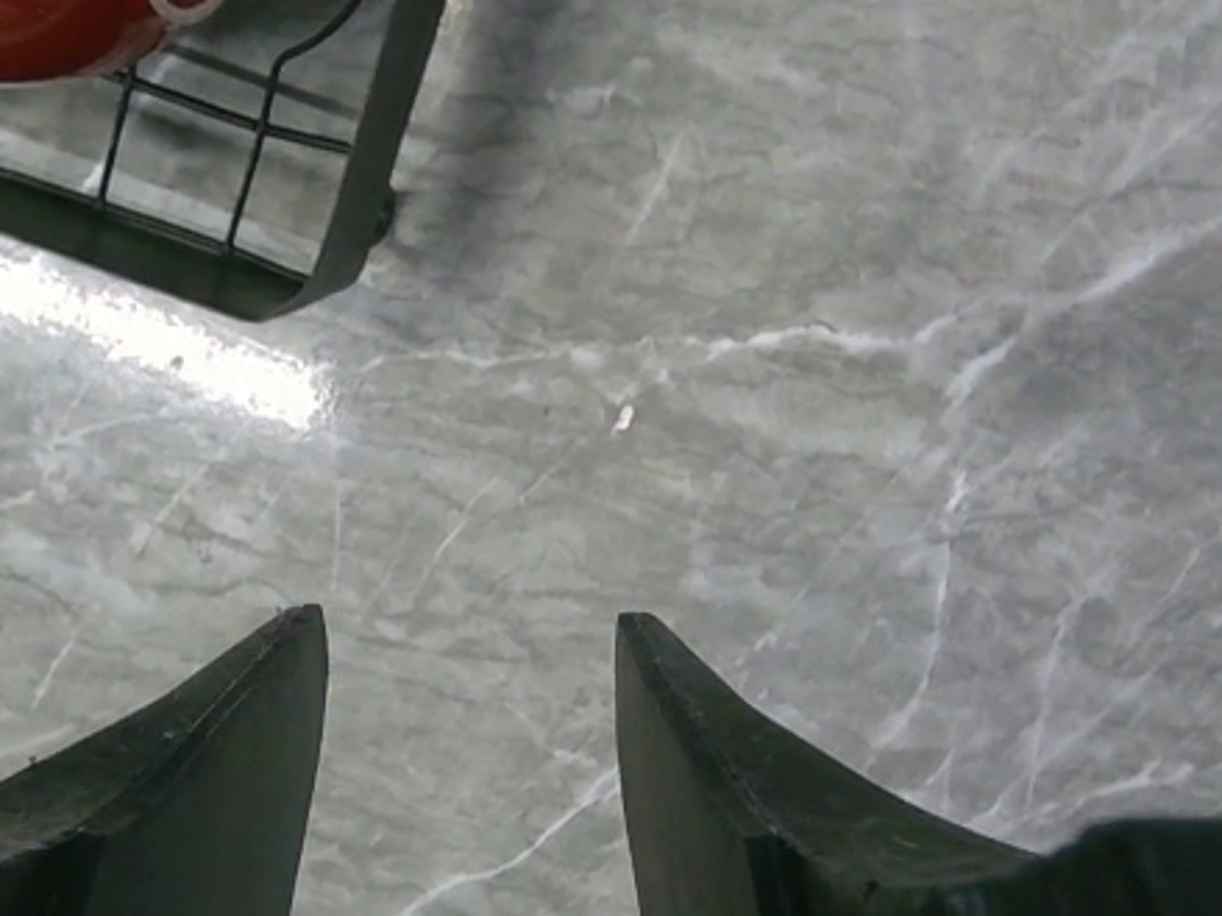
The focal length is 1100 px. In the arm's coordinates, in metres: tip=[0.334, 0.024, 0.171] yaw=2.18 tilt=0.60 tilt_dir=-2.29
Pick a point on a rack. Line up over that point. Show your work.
Rack: pixel (218, 171)
Where the gripper would land: (582, 400)
Error right in the picture ~ -0.099 m
Error up in the picture ~ 0.061 m
Picture right, in the arm's axes = (cos(yaw), sin(yaw)) = (cos(2.18), sin(2.18)) = (-0.572, 0.820)
Picture up, in the arm's axes = (-sin(yaw), cos(yaw)) = (-0.820, -0.572)
Move = error right * picture right + error up * picture up = -0.099 * (-0.572, 0.820) + 0.061 * (-0.820, -0.572) = (0.007, -0.116) m
Goal = tip + move = (0.334, 0.024) + (0.007, -0.116) = (0.341, -0.092) m
Distance to move = sqrt(0.007**2 + (-0.116)**2) = 0.116 m
Lined up before the move (within 0.02 m)? 0.116 >= 0.02, so no
